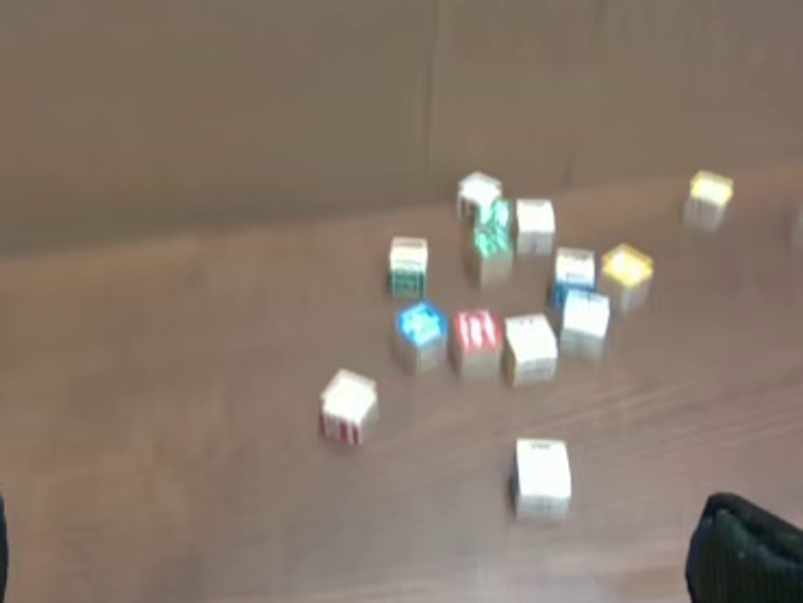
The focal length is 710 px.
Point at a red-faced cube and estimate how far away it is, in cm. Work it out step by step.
Pixel: (478, 343)
Edge pixels: (477, 309), (477, 376)
Span in pixels = 376 − 309 = 67 px
Physical span ≈ 5.1 cm
Depth = focal length × physical span ÷ span in pixels = 710 × 5.1 ÷ 67 = 54.0 cm
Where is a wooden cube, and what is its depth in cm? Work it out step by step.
Pixel: (348, 398)
Edge pixels: (334, 442), (361, 375)
Span in pixels = √((361 − 334)² + (442 − 375)²) = 72 px
Physical span ≈ 5.0 cm
Depth = focal length × physical span ÷ span in pixels = 710 × 5.0 ÷ 72 = 49.3 cm
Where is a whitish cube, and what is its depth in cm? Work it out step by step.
Pixel: (541, 454)
Edge pixels: (541, 441), (541, 517)
Span in pixels = 517 − 441 = 76 px
Physical span ≈ 4.6 cm
Depth = focal length × physical span ÷ span in pixels = 710 × 4.6 ÷ 76 = 43.0 cm
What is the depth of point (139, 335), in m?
0.587
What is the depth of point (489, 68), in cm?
61.2
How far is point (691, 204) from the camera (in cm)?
64.9
